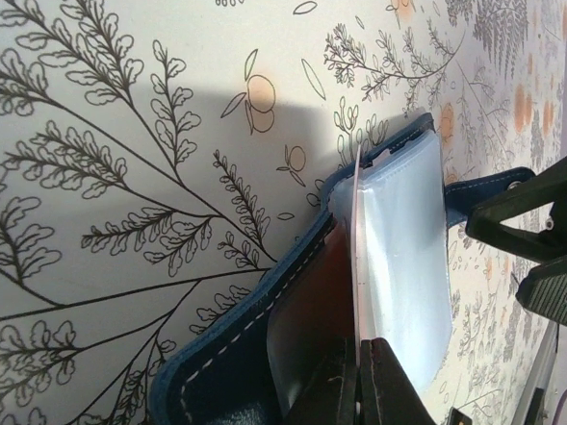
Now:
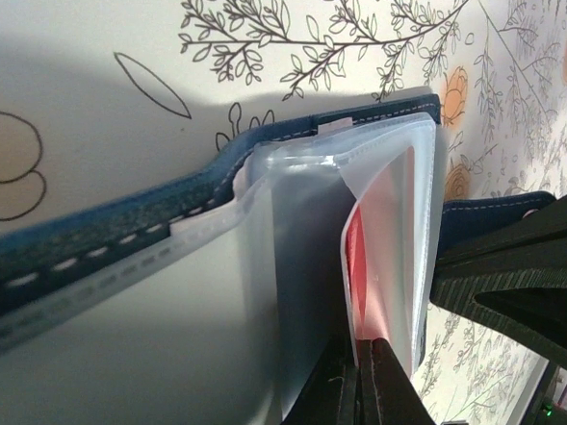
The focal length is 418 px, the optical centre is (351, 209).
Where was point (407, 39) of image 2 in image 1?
[419, 78]
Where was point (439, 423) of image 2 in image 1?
[446, 411]
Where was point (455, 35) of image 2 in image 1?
[445, 80]
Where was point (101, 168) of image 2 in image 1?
[292, 116]
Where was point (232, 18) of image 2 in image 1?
[343, 50]
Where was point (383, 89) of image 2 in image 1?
[408, 107]
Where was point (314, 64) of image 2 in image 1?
[376, 83]
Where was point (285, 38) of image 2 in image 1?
[363, 65]
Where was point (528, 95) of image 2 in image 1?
[492, 135]
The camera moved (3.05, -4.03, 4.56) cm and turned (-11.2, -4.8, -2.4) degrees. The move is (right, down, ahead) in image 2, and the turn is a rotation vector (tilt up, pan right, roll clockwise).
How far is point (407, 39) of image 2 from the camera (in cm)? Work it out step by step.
In image 1: (419, 78)
Lens distortion: small
Without the rotation = (419, 78) rotated by (11.2, 4.8, 2.4) degrees = (471, -18)
Parallax in x = 471 - 407 = 64 px
Pixels from centre = 471 - 351 = 120 px
Depth = (focal length * move right - pixels from centre * move ahead) / parallax = (418 * 3.05 - 120 * 4.56) / 64 = (1274.9 - 547.2) / 64 = 727.7 / 64 = 11.4 cm
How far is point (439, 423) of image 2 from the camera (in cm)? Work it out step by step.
In image 1: (446, 411)
Lens distortion: small
Without the rotation = (446, 411) rotated by (11.2, 4.8, 2.4) degrees = (469, 325)
Parallax in y = 325 - 423 = -98 px
Pixels from centre = 325 - 209 = 116 px
Depth = (focal length * move down - pixels from centre * move ahead) / parallax = (418 * (-4.03) - 116 * 4.56) / (-98) = (-1684.54 - 528.96) / (-98) = -2213.5 / (-98) = 22.6 cm
